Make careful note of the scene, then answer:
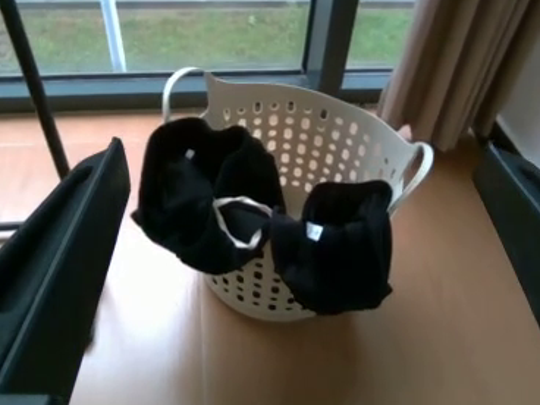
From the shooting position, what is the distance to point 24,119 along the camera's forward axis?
126.2 cm

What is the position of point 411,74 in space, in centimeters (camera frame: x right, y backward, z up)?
(34.5, -114.3, 31.3)

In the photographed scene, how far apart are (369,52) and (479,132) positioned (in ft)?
1.246

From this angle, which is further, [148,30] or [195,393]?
[148,30]

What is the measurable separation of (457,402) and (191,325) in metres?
0.488

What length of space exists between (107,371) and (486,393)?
2.160 feet

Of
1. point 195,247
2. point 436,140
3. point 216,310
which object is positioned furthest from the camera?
point 436,140

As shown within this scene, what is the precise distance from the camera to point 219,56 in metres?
1.339

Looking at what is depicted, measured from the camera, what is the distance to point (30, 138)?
1212 millimetres

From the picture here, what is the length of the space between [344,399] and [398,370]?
0.386 ft

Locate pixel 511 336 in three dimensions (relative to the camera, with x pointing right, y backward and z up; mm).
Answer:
(466, -924, -258)

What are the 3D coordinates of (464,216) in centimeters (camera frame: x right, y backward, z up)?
(47.3, -115.7, -3.2)

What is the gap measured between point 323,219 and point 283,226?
2.55 inches

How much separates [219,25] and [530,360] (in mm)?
1067

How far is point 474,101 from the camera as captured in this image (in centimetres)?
120.8

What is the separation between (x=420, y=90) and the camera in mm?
1184

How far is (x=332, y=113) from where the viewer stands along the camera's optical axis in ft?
3.187

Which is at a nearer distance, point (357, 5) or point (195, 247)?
point (195, 247)

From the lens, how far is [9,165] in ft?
3.753

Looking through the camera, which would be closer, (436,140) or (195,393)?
(195,393)

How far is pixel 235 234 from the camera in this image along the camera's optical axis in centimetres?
67.3

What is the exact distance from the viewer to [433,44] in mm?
1105

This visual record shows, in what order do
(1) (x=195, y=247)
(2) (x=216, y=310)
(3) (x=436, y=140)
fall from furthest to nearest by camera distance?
(3) (x=436, y=140) > (2) (x=216, y=310) > (1) (x=195, y=247)
